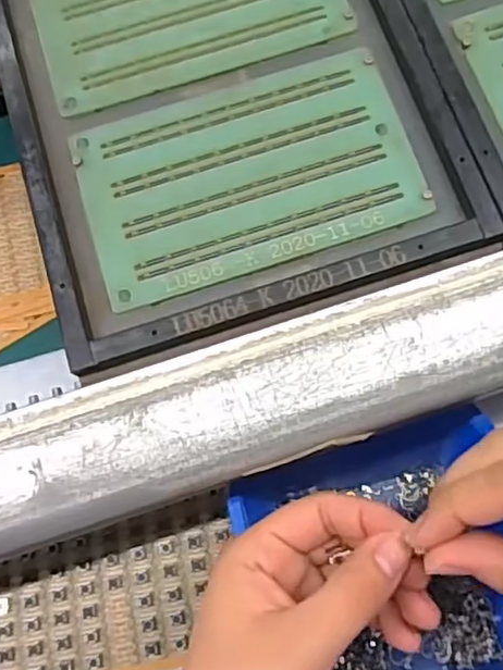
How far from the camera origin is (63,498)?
246 millimetres

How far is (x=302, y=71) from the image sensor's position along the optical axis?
292mm

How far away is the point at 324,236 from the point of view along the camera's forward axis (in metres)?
0.271

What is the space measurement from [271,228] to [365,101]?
0.237ft

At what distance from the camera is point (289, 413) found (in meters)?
0.249

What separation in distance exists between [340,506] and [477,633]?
0.131m

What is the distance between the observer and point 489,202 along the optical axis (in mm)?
262

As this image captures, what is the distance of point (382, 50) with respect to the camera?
0.290 metres

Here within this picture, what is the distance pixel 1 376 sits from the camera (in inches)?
14.68

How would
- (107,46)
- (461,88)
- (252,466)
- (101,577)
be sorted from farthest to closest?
(101,577), (107,46), (461,88), (252,466)

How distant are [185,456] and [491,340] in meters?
0.123

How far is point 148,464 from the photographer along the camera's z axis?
24.8 centimetres

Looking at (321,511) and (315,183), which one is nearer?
(321,511)

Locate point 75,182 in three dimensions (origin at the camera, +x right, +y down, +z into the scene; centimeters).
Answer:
(-7.5, -6.6, 28.4)

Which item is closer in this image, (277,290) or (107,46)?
(277,290)

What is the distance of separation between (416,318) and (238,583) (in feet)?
0.381

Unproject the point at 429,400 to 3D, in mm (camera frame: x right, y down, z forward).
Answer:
(67, 25, 250)

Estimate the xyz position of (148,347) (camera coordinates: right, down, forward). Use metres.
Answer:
(-0.040, 0.005, 0.259)

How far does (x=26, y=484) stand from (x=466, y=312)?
17.6cm

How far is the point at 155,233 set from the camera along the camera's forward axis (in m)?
0.278

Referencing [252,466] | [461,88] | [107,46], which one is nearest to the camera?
[252,466]

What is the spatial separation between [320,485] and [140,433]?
12.4cm
